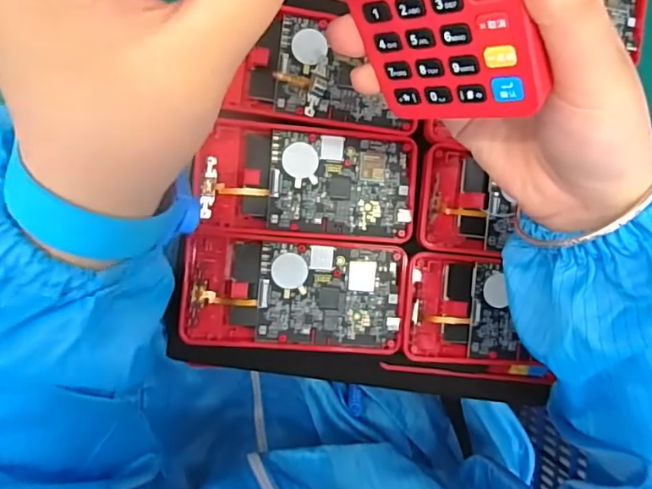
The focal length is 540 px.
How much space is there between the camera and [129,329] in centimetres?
21.9

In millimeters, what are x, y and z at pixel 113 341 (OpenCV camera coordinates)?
(-80, 37, 210)

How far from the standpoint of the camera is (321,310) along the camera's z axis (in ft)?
0.995

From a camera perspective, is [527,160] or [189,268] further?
[189,268]

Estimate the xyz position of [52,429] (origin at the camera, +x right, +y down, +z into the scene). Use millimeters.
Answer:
(-118, 80, 243)

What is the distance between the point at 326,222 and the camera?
0.995 feet

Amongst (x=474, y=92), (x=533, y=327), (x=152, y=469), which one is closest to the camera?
(x=474, y=92)

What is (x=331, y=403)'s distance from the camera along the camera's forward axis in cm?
41.9

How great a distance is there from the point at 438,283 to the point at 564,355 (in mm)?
99

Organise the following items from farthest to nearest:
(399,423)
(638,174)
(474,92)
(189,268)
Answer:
(399,423), (189,268), (638,174), (474,92)

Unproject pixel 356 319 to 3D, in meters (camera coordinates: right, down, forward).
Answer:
(0.018, 0.043, 0.305)

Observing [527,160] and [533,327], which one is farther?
[533,327]

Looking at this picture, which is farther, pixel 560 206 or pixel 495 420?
pixel 495 420

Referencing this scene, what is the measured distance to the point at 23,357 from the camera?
0.584 feet

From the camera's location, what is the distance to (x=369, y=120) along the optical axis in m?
0.307

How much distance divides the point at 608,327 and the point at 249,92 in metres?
0.222

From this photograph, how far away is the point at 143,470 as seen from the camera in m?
0.324

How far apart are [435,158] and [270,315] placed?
0.421ft

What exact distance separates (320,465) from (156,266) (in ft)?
0.557

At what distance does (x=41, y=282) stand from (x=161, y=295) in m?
0.057

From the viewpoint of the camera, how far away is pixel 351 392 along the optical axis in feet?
1.403

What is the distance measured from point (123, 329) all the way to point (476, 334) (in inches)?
7.52

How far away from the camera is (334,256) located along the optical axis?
0.304 meters
